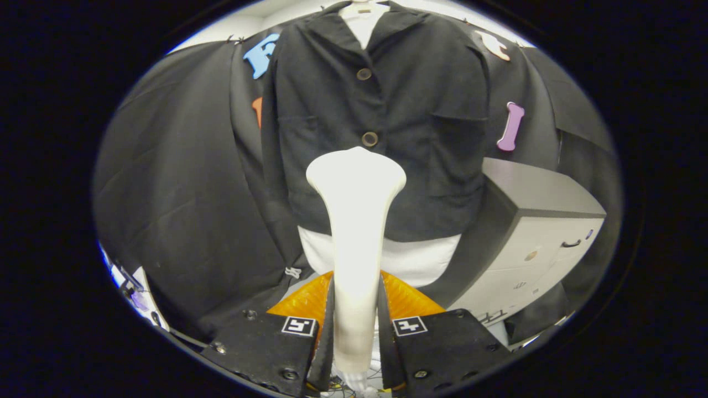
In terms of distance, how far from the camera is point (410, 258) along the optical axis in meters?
0.33

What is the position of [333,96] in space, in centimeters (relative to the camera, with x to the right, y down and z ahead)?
(-4.1, -19.3, 23.4)

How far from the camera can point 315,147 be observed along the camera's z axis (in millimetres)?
277

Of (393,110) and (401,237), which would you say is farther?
(401,237)

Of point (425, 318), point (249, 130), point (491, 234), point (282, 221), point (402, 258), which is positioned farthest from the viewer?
point (282, 221)

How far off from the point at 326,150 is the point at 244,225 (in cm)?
90.6

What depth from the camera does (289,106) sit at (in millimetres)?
252

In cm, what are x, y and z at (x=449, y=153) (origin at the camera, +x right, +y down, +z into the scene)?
(14.1, -8.7, 24.2)

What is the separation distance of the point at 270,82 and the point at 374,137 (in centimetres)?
26.5

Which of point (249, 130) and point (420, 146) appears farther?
point (249, 130)

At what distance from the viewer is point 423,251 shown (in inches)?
12.68

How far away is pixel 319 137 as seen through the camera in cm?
26.8

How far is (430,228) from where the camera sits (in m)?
0.30

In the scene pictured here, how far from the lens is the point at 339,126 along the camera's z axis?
25.5 cm

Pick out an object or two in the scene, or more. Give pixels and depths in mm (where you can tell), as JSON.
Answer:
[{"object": "grey cabinet", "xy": [531, 232]}, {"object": "white garment steamer", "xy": [355, 232], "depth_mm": 127}, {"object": "black jacket", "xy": [381, 110], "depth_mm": 231}]

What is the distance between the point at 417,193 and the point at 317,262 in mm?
316

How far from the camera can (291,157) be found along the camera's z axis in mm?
294

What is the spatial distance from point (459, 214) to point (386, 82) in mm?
282
